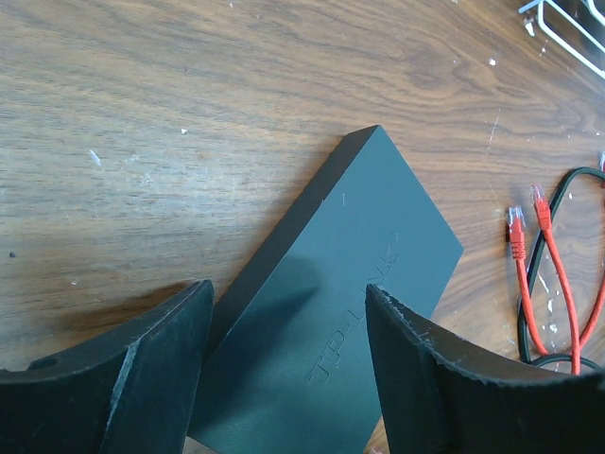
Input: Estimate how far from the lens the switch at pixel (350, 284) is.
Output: Estimated at 17.1 cm.
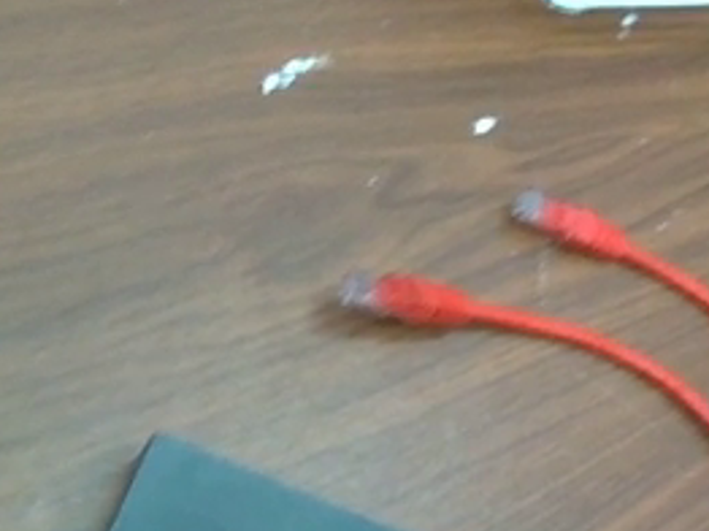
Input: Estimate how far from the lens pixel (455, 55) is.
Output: Estimated at 40.2 cm.
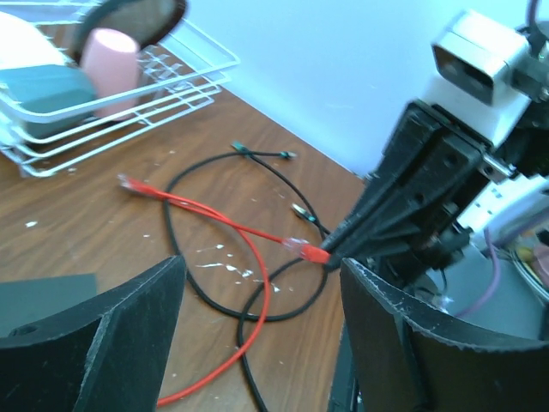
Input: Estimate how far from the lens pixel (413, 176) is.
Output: Estimated at 22.4 cm.
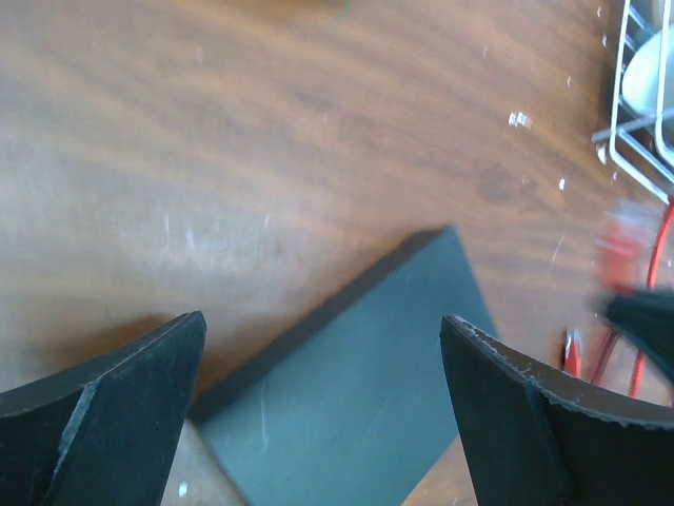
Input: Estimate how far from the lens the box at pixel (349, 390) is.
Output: Estimated at 18.0 cm.
